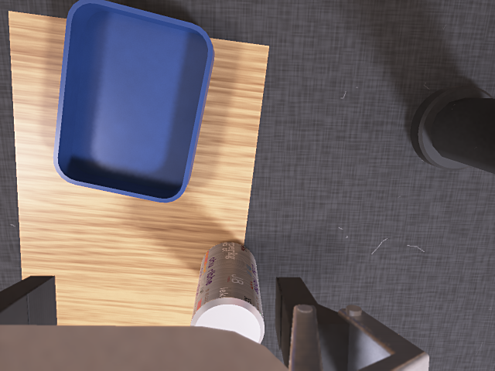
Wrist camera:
How much space is there between your fingertips and the tray near (131, 100)? A rough figure will do.
11 in
What distance lies between the can near (229, 292) and the tips of the gripper? A rough figure will do.
7 in
Is point (105, 134) positioned to the left or right of the gripper in this frame?
Left
How far does the hand need to go straight ahead to be even with point (295, 110)? A rough figure will do.
10 in
